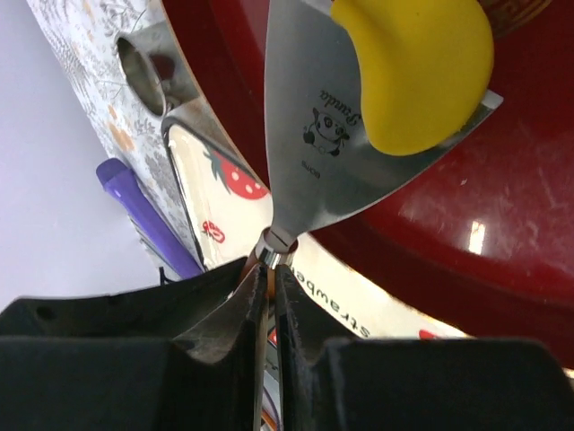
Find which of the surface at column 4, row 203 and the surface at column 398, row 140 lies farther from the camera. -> surface at column 4, row 203
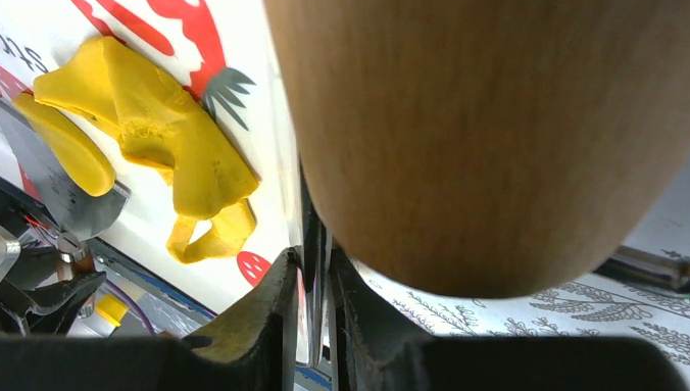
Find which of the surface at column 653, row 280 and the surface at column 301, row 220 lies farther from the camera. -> surface at column 301, row 220
